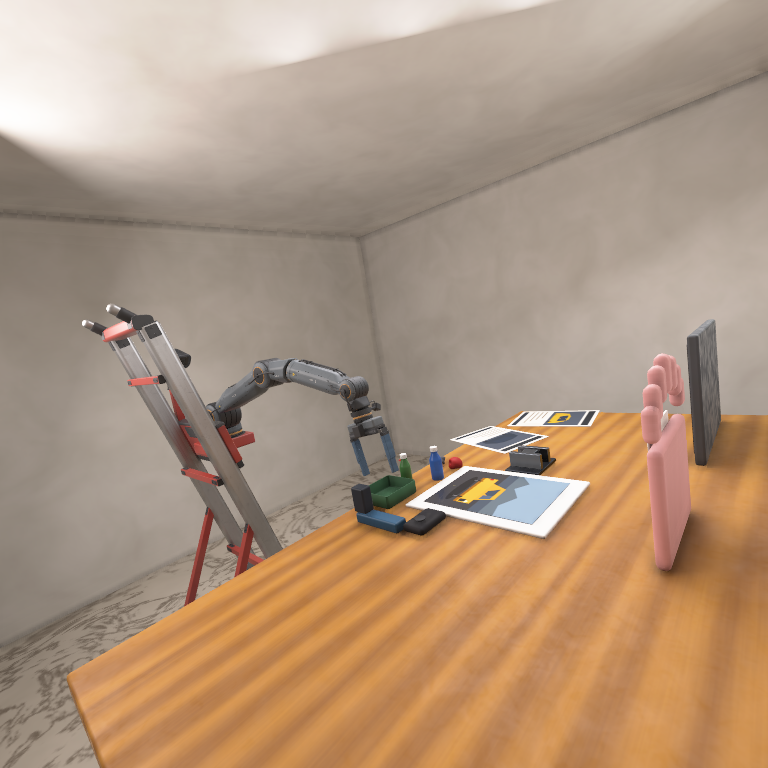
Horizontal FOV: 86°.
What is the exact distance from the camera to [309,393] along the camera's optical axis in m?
3.785

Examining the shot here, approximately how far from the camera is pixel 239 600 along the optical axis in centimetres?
102.6

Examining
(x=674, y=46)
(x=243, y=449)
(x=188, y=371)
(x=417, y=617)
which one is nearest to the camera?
(x=417, y=617)

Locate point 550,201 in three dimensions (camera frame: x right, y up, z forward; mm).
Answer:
(1207, 1323, 2971)

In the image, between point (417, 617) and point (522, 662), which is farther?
point (417, 617)

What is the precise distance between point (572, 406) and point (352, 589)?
267.9cm

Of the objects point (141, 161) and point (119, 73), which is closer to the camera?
point (119, 73)

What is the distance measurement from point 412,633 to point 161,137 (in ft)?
7.055

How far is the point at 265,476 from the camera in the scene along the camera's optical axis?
343.7cm

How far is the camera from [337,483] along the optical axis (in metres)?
3.921

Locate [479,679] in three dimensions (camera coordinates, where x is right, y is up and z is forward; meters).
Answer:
(0.161, -0.499, 0.692)

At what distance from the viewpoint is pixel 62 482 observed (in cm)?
246.4

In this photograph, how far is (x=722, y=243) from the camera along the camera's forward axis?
2391 mm

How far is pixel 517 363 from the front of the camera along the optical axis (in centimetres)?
339.9

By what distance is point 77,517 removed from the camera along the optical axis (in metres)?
2.511

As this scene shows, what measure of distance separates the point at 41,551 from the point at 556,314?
3697 mm

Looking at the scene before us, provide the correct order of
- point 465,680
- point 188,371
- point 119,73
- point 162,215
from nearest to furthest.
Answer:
point 465,680
point 119,73
point 162,215
point 188,371

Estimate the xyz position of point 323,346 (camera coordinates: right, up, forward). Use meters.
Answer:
(-0.578, 0.359, 3.918)

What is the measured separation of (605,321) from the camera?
113.80 inches

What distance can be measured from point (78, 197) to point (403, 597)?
105.29 inches

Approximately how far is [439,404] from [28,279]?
319.6 centimetres

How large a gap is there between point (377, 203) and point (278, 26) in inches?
79.25

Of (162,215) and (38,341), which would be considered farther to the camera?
(162,215)
